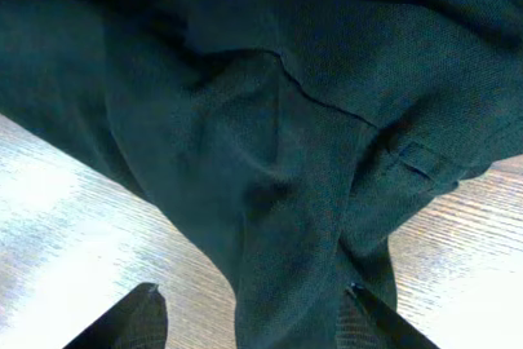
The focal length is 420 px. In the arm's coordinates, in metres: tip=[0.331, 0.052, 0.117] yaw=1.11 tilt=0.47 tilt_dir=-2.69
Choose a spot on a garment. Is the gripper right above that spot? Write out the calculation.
Garment: pixel (279, 180)
Going straight down, the gripper lands at: (328, 207)
Gap right in the image ≈ -0.024 m
Gap up in the image ≈ 0.008 m
Image right, in the arm's axes = (cos(yaw), sin(yaw)) = (cos(1.11), sin(1.11)) = (0.445, 0.896)
Image up, in the arm's axes = (-sin(yaw), cos(yaw)) = (-0.896, 0.445)
Move = gap right * image right + gap up * image up = -0.024 * (0.445, 0.896) + 0.008 * (-0.896, 0.445) = (-0.018, -0.018) m
Target = tip + move = (0.331, 0.052) + (-0.018, -0.018) = (0.313, 0.034) m
Distance to move = sqrt((-0.018)^2 + (-0.018)^2) = 0.025 m
Lined up (within 0.02 m)? 0.025 >= 0.02, so no
